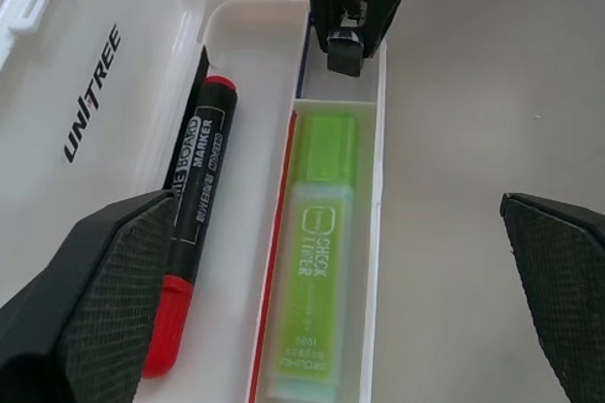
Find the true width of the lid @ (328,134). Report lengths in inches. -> Best guess: 0.9 inches.
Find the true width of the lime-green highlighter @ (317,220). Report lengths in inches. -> Best guess: 1.0 inches.
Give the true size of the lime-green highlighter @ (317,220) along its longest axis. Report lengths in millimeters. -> Maybe 108 millimeters.
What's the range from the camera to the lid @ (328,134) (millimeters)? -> Looks like 197 millimeters.
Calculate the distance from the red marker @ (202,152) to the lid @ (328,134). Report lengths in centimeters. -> About 5.0 centimeters, straight-line.
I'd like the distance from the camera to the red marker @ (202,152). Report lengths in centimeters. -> I'd estimate 18.9 centimeters.
